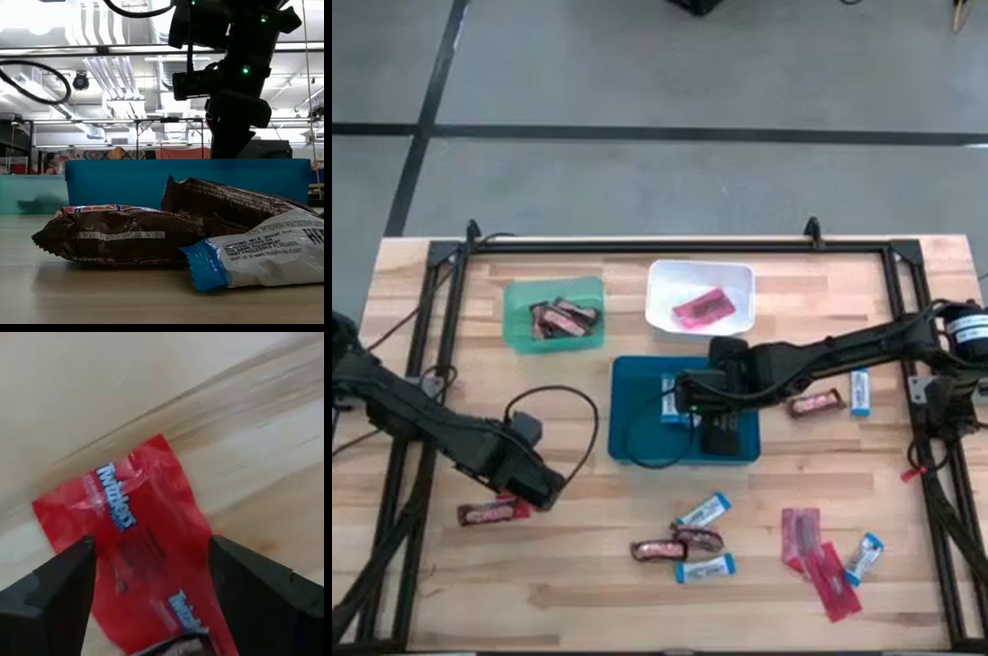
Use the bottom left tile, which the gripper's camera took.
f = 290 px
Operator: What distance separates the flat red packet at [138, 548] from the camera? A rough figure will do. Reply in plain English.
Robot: The estimated depth of the flat red packet at [138, 548] from the camera is 11 cm.
